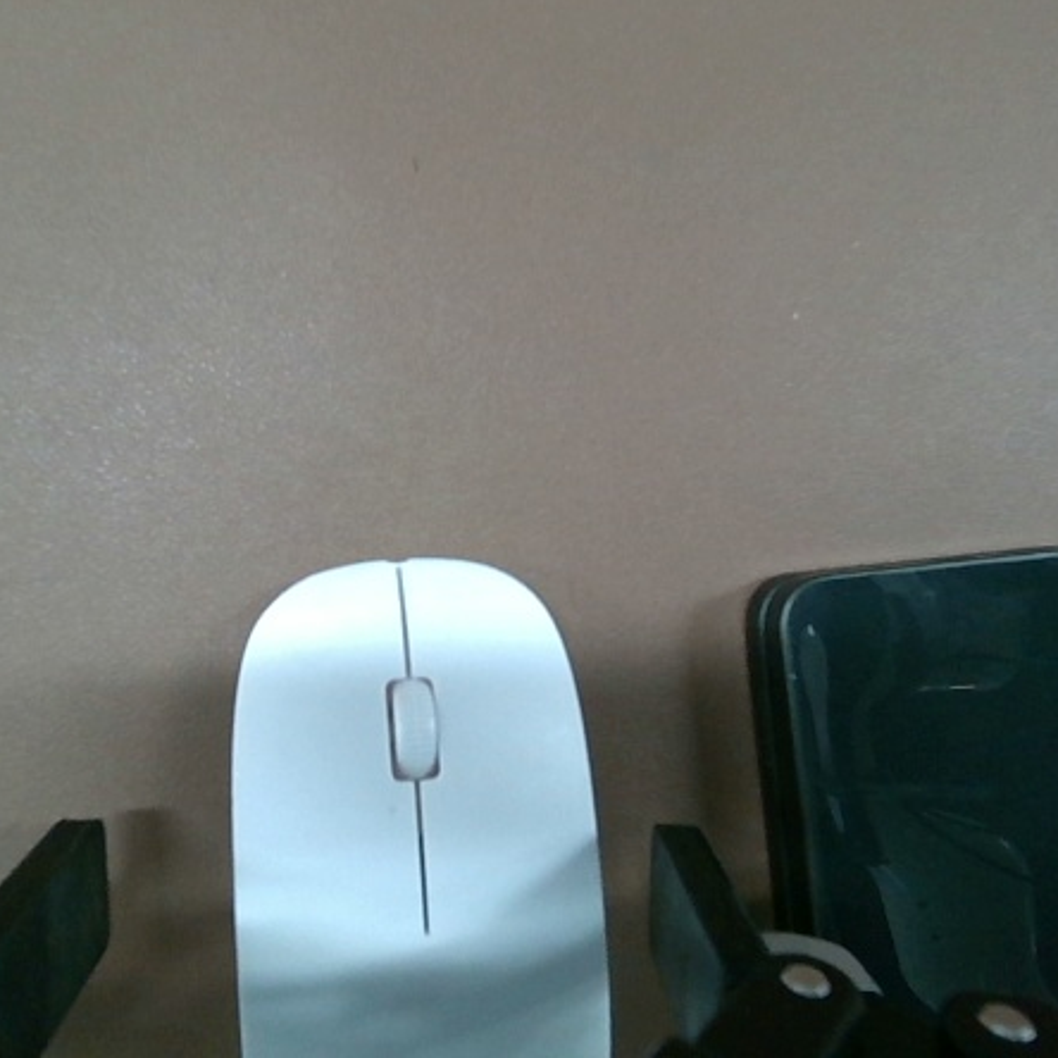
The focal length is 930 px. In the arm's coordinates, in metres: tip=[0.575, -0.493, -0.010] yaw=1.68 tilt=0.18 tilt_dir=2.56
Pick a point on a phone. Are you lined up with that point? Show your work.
Phone: pixel (973, 818)
Where the gripper would land: (380, 845)
Offset right in the picture ≈ 0.104 m
Offset up in the picture ≈ 0.004 m
Picture right, in the arm's axes = (cos(yaw), sin(yaw)) = (cos(1.68), sin(1.68)) = (-0.109, 0.994)
Picture up, in the arm's axes = (-sin(yaw), cos(yaw)) = (-0.994, -0.109)
Move = offset right · picture right + offset up · picture up = 0.104 · (-0.109, 0.994) + 0.004 · (-0.994, -0.109) = (-0.015, 0.103) m
New position = tip + move = (0.575, -0.493) + (-0.015, 0.103) = (0.560, -0.390) m
Distance to move = √((-0.015)² + 0.103²) = 0.104 m
Lined up (within 0.02 m)? 0.104 ≥ 0.02, so no
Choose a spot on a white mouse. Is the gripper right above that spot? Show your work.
White mouse: pixel (422, 913)
Where the gripper would land: (380, 845)
Offset right in the picture ≈ 0.006 m
Offset up in the picture ≈ -0.004 m
Picture right, in the arm's axes = (cos(yaw), sin(yaw)) = (cos(1.68), sin(1.68)) = (-0.109, 0.994)
Picture up, in the arm's axes = (-sin(yaw), cos(yaw)) = (-0.994, -0.109)
Move = offset right · picture right + offset up · picture up = 0.006 · (-0.109, 0.994) + (-0.004) · (-0.994, -0.109) = (0.003, 0.006) m
New position = tip + move = (0.575, -0.493) + (0.003, 0.006) = (0.578, -0.487) m
Distance to move = √(0.003² + 0.006²) = 0.007 m
Lined up (within 0.02 m)? 0.007 < 0.02, so yes
